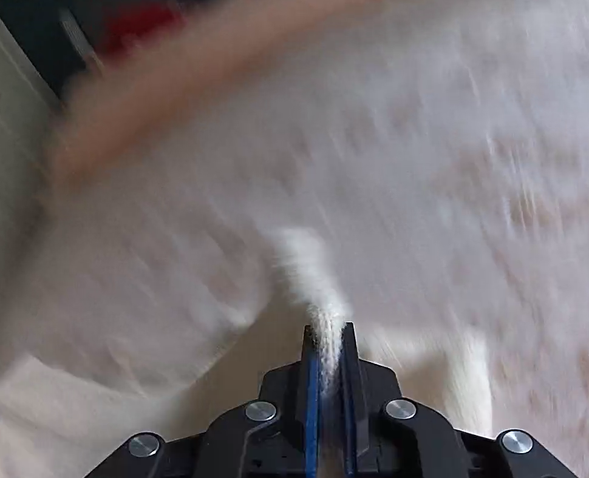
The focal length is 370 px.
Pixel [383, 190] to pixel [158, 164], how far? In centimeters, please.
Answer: 50.8
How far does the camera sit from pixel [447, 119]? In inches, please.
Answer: 14.5
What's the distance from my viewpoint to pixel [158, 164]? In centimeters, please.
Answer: 69.8
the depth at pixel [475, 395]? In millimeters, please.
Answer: 178
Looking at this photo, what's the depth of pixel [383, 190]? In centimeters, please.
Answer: 34.3
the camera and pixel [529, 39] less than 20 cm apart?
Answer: no
